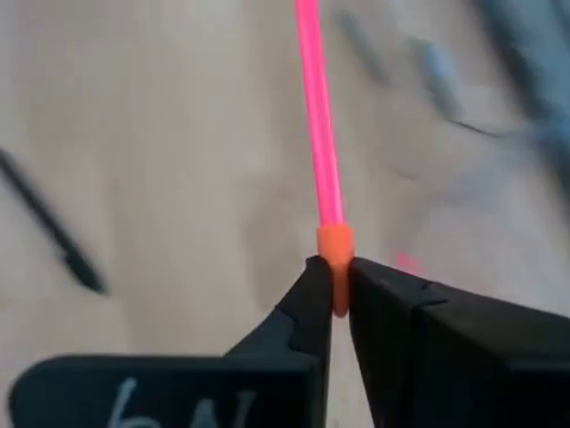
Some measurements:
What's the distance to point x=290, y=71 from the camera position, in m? 0.35
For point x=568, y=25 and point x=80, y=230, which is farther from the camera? point x=568, y=25
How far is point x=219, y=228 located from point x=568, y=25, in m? 0.42
